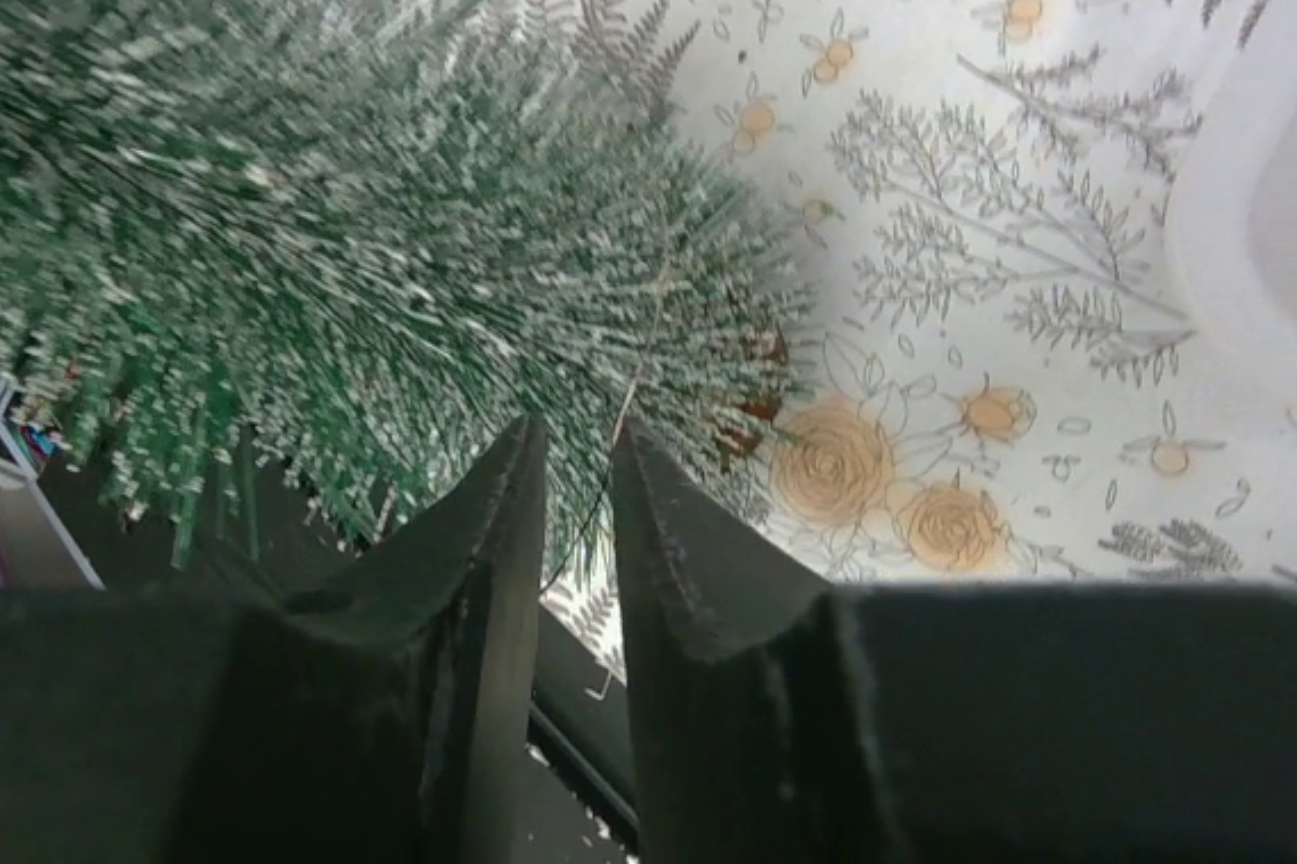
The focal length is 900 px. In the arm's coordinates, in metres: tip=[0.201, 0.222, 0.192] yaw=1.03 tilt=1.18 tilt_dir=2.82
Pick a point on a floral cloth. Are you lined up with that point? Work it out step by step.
Floral cloth: pixel (951, 3)
Going straight down, the gripper lands at: (829, 497)
Gap right in the picture ≈ 0.058 m
Gap up in the picture ≈ 0.163 m
Picture right, in the arm's axes = (cos(yaw), sin(yaw)) = (cos(1.03), sin(1.03)) = (0.515, 0.857)
Picture up, in the arm's axes = (-sin(yaw), cos(yaw)) = (-0.857, 0.515)
Move = gap right × picture right + gap up × picture up = 0.058 × (0.515, 0.857) + 0.163 × (-0.857, 0.515) = (-0.110, 0.134) m
Goal = tip + move = (0.201, 0.222) + (-0.110, 0.134) = (0.091, 0.356) m
Length of the move = √((-0.110)² + 0.134²) = 0.173 m
Lined up (within 0.02 m)? 0.173 ≥ 0.02, so no
